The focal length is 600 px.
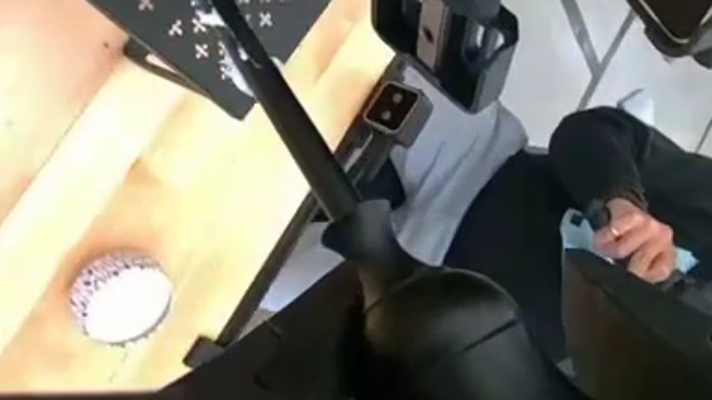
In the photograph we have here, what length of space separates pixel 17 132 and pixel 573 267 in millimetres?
360

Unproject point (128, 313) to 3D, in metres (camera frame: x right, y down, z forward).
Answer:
(-0.150, 0.076, 0.422)

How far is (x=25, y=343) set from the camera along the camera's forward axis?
1.363 ft

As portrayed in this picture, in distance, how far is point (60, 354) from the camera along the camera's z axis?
435 mm

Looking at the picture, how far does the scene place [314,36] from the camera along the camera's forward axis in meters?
0.48

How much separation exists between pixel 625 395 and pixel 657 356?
0.038 feet

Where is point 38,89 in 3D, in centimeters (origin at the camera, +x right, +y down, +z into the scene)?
(-18.4, -6.5, 36.7)

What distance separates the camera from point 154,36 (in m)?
0.26

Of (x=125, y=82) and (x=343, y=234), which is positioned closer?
(x=343, y=234)

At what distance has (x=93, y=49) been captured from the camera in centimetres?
37.9

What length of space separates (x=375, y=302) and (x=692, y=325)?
4.2cm

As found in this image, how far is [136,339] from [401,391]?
42.6 cm

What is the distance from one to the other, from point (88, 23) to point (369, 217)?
1.104 feet

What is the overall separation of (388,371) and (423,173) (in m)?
0.75

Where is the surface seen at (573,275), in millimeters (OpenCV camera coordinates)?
(36, 12, 97)

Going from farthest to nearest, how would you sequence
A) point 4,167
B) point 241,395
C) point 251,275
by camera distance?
1. point 251,275
2. point 4,167
3. point 241,395

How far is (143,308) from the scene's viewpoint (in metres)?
0.43

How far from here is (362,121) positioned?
1.738 feet

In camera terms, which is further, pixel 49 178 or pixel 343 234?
pixel 49 178

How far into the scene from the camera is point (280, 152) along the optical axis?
503 millimetres

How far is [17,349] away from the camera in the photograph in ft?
1.36

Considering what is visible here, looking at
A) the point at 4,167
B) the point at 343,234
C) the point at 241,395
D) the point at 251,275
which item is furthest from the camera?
the point at 251,275

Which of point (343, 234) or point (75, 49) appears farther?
point (75, 49)
